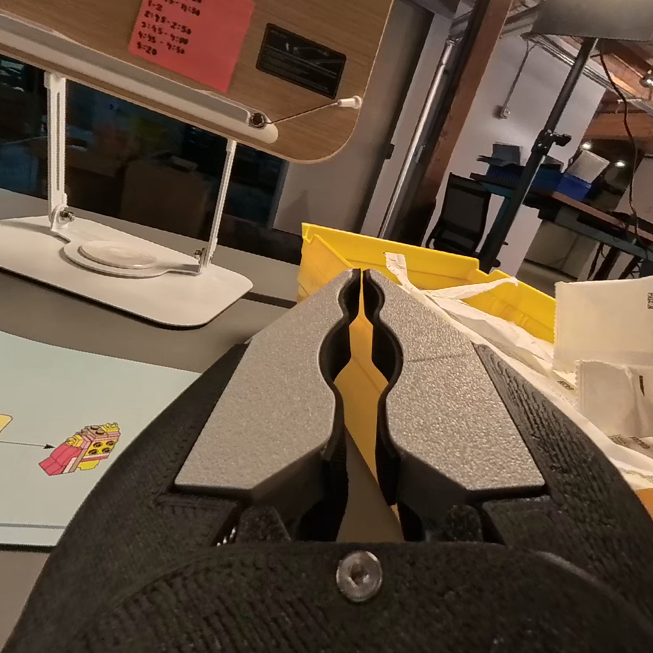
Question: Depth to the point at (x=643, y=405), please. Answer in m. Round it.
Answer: 0.23 meters

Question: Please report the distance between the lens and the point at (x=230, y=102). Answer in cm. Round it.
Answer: 31 centimeters

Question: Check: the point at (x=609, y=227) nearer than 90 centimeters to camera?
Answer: no

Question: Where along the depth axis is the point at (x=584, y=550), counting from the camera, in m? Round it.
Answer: 0.05 meters

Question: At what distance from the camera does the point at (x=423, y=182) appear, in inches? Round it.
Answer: 107 inches

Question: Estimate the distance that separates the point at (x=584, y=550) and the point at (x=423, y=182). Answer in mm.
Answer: 2968 millimeters

